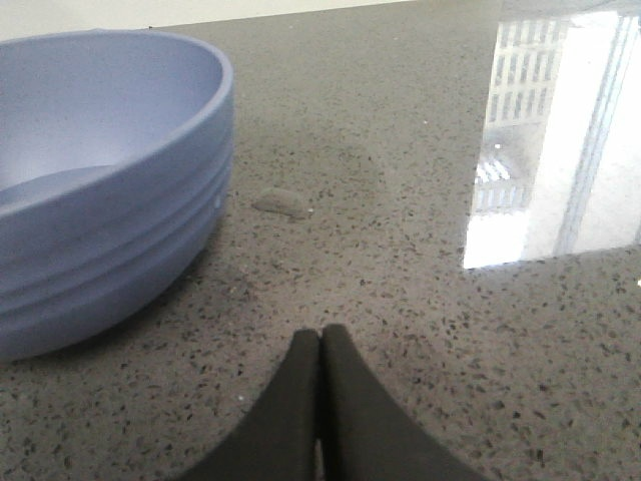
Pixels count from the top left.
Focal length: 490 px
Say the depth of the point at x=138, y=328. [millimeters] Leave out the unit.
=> 172
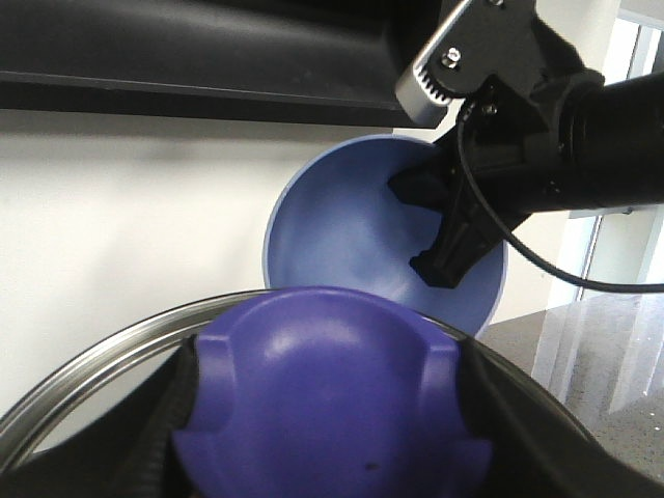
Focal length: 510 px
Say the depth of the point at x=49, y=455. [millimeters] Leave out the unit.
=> 63
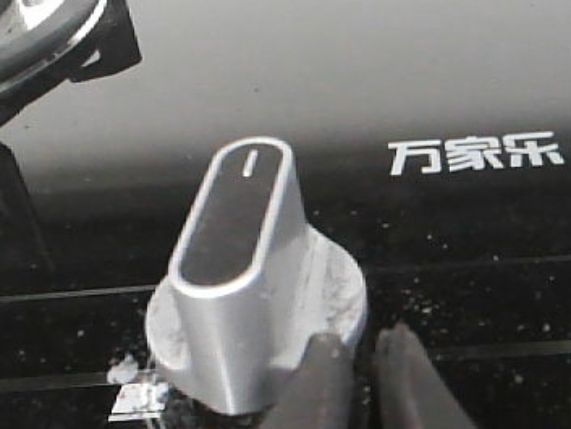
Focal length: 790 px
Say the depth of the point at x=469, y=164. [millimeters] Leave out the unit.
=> 214
